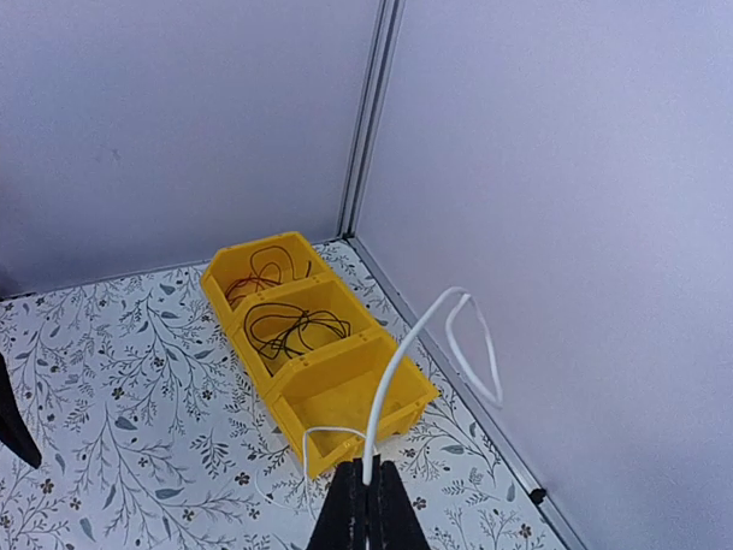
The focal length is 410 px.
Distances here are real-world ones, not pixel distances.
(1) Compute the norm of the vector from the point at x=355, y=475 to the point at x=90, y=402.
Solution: 52.8 centimeters
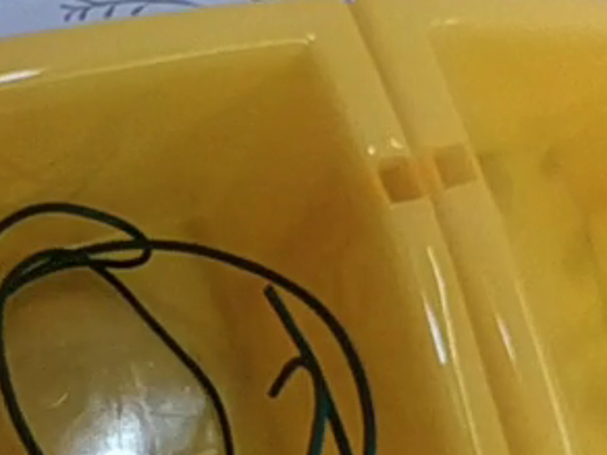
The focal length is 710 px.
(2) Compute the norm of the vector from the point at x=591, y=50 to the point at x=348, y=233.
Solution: 7.6 centimeters
